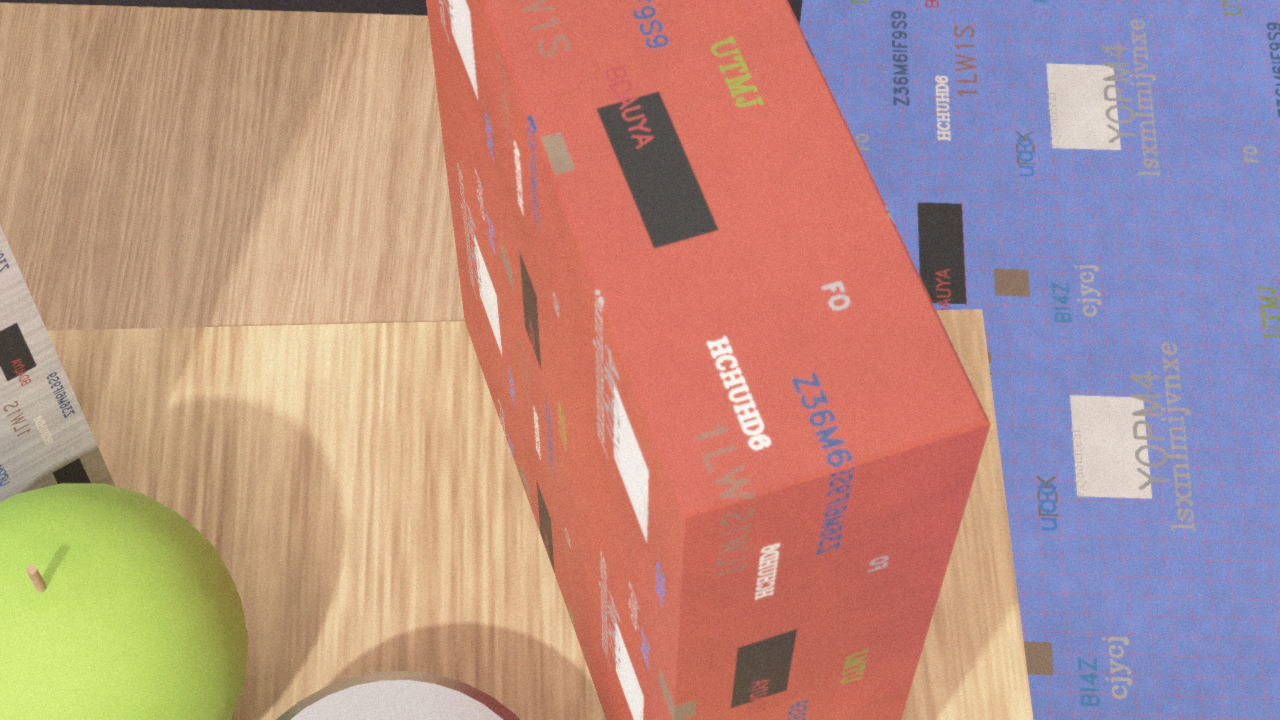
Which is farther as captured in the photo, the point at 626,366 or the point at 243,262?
the point at 243,262

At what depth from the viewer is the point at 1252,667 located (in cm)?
130.9

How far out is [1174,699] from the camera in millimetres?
1299

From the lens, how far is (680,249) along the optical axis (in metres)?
0.408

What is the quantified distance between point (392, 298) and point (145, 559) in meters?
0.146

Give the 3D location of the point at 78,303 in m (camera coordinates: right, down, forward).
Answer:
(-0.165, -0.017, 0.654)

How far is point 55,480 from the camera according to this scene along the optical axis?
59.3 centimetres

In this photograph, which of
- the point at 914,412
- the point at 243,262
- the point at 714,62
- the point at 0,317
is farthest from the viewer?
the point at 243,262

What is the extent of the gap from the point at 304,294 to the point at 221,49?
0.096 meters

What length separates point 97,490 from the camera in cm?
55.0

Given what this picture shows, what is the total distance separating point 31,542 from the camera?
53.0 cm

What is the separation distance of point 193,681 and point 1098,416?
3.102 feet

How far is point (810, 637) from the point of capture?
0.451 m

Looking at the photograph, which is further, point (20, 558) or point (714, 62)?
point (20, 558)

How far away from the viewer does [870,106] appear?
1.509 meters

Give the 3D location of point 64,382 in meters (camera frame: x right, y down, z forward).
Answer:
(-0.145, 0.006, 0.561)

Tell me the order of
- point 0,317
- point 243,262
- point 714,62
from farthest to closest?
point 243,262 → point 0,317 → point 714,62

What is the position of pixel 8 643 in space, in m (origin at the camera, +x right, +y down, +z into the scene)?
(-0.147, 0.066, 0.518)

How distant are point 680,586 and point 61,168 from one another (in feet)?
1.121

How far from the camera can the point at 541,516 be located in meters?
0.600

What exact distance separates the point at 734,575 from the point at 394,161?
30.2 centimetres

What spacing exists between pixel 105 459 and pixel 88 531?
0.097 metres
